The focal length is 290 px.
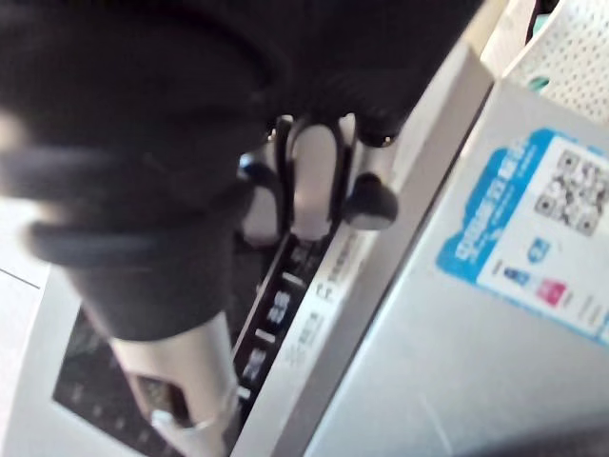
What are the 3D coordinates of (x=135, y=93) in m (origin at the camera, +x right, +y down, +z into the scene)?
(-0.021, -0.019, 0.037)

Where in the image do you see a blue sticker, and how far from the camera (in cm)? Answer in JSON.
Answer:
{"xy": [534, 233], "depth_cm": 10.5}

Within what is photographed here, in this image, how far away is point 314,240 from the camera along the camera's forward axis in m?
0.110

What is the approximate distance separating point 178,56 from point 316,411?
0.424ft

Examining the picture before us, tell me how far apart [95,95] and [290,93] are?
0.034 m

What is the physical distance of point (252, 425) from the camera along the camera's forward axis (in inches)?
4.81

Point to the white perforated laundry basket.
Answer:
(571, 53)

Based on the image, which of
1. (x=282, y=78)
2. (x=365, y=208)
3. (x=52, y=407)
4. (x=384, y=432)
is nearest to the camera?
(x=282, y=78)

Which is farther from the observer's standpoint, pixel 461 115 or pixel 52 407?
pixel 52 407

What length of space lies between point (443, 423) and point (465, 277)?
5.8cm

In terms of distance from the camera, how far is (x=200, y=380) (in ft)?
0.217

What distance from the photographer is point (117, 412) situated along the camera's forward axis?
0.142m

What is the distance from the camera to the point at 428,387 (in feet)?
0.357

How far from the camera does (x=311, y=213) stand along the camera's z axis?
0.102m

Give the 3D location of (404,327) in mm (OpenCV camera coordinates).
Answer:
(42, 33, 110)

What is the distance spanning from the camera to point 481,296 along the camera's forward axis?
0.109 metres

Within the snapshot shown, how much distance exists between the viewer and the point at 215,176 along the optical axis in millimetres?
51

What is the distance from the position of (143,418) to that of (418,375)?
127mm
